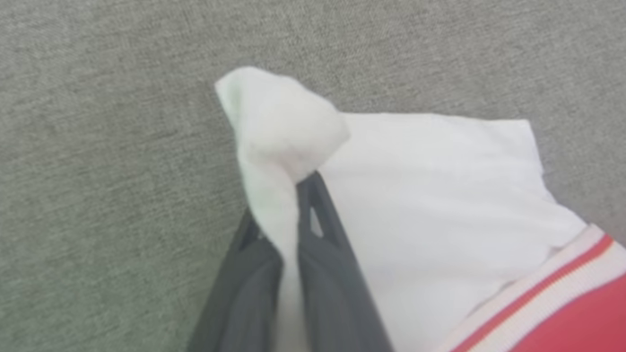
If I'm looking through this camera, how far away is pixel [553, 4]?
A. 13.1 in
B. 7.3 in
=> B. 7.3 in
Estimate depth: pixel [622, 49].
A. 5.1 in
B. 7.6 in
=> B. 7.6 in
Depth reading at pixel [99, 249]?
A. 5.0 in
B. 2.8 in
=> A. 5.0 in
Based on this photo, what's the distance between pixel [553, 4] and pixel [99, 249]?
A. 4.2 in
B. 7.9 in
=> B. 7.9 in
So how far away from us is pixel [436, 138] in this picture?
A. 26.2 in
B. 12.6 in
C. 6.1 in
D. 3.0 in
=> C. 6.1 in
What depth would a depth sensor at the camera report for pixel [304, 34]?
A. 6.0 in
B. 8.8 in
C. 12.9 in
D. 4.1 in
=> A. 6.0 in
